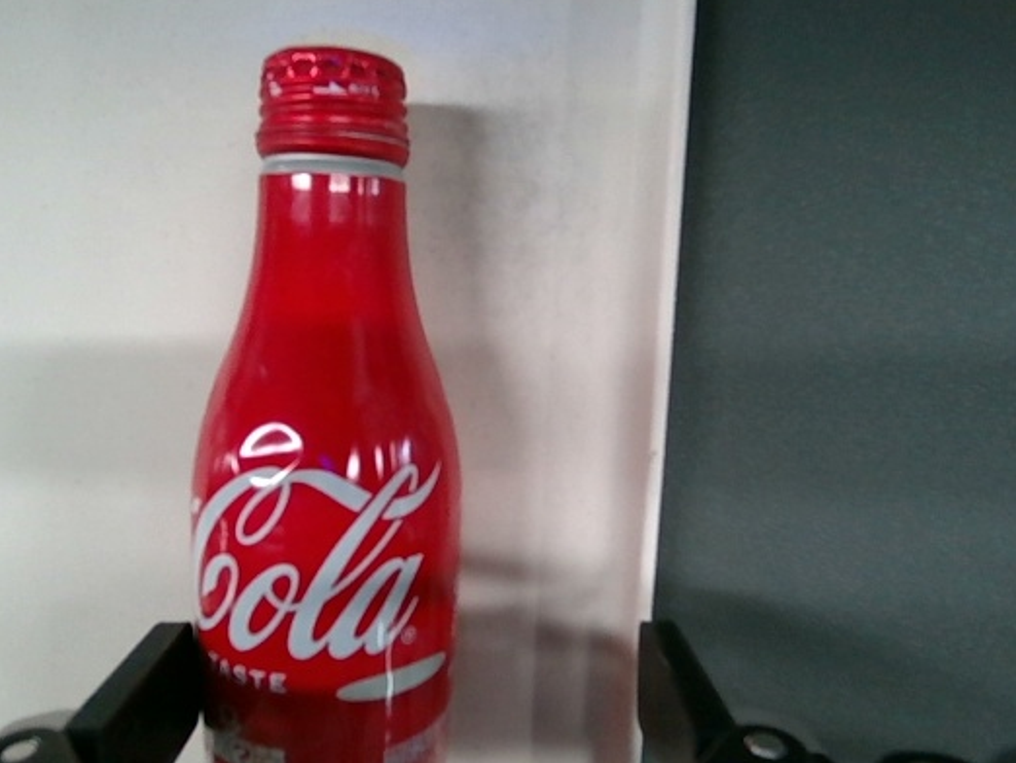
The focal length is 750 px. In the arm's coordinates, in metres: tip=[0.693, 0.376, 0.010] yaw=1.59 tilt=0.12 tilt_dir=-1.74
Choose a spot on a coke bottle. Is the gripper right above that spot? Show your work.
Coke bottle: at (326, 512)
Spot straight below the gripper: (409, 636)
Offset right in the picture ≈ -0.007 m
Offset up in the picture ≈ 0.034 m
Picture right, in the arm's axes = (cos(yaw), sin(yaw)) = (cos(1.59), sin(1.59)) = (-0.019, 1.000)
Picture up, in the arm's axes = (-sin(yaw), cos(yaw)) = (-1.000, -0.019)
Move = offset right × picture right + offset up × picture up = -0.007 × (-0.019, 1.000) + 0.034 × (-1.000, -0.019) = (-0.034, -0.008) m
New position = tip + move = (0.693, 0.376) + (-0.034, -0.008) = (0.659, 0.368) m
Length of the move = √((-0.034)² + (-0.008)²) = 0.035 m
Lined up (within 0.02 m)? 0.035 ≥ 0.02, so no
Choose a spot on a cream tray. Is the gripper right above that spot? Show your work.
Cream tray: at (37, 164)
Spot straight below the gripper: (409, 636)
Offset right in the picture ≈ -0.099 m
Offset up in the picture ≈ 0.105 m
Picture right, in the arm's axes = (cos(yaw), sin(yaw)) = (cos(1.59), sin(1.59)) = (-0.019, 1.000)
Picture up, in the arm's axes = (-sin(yaw), cos(yaw)) = (-1.000, -0.019)
Move = offset right × picture right + offset up × picture up = -0.099 × (-0.019, 1.000) + 0.105 × (-1.000, -0.019) = (-0.103, -0.101) m
New position = tip + move = (0.693, 0.376) + (-0.103, -0.101) = (0.590, 0.275) m
Length of the move = √((-0.103)² + (-0.101)²) = 0.144 m
Lined up (within 0.02 m)? 0.144 ≥ 0.02, so no
